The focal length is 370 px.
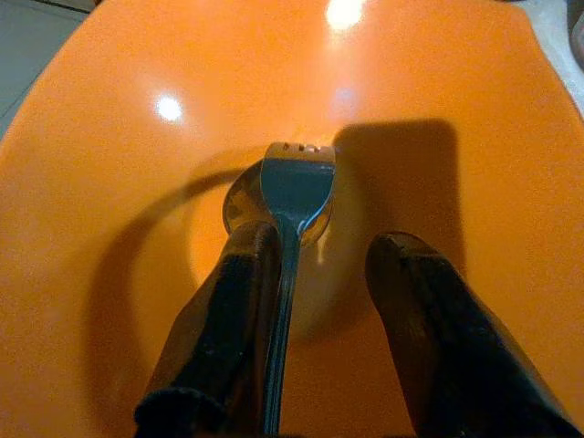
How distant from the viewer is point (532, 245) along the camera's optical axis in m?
0.112

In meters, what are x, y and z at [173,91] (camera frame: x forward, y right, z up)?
(0.150, -0.047, 0.050)

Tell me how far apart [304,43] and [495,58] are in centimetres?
7.2

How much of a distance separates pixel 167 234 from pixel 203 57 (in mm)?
73

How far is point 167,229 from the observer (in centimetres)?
15.0

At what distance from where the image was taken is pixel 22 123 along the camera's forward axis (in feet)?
0.400

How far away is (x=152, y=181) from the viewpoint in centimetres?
14.9

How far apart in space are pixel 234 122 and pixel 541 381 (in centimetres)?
13.6

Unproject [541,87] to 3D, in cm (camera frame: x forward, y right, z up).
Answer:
(12.6, 8.7, 4.4)

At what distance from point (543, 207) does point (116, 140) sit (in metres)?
0.150

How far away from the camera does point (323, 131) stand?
0.160m

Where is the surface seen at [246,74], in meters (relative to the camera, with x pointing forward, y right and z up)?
(0.154, -0.018, 0.058)

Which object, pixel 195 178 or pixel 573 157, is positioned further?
pixel 195 178

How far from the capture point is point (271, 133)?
0.161m

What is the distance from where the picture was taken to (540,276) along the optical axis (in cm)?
10.6

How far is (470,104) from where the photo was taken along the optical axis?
13.7 cm

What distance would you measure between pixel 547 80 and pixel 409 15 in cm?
5.5

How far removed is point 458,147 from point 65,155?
142 mm

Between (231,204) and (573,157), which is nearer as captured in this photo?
(573,157)

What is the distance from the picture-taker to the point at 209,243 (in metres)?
0.154
